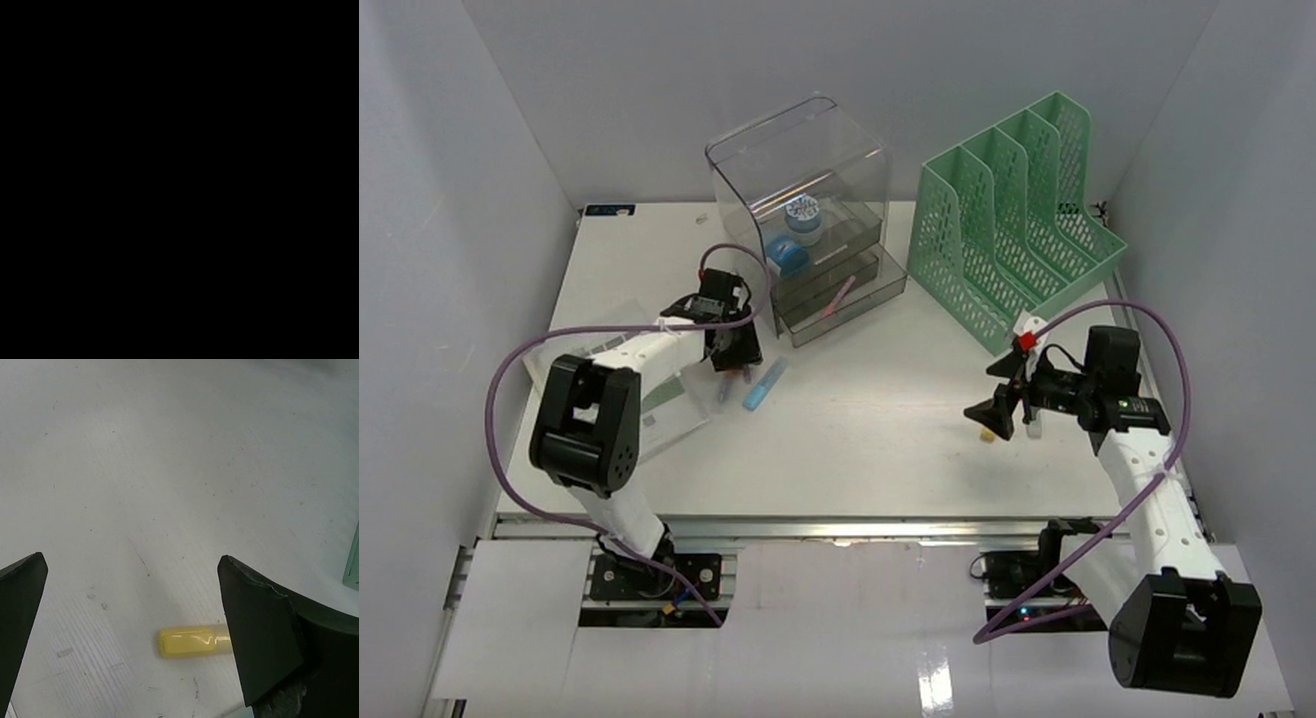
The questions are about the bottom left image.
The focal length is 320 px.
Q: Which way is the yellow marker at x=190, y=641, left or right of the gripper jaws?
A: Right
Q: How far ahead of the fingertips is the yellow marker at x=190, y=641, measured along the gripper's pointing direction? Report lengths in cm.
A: 1.0 centimeters
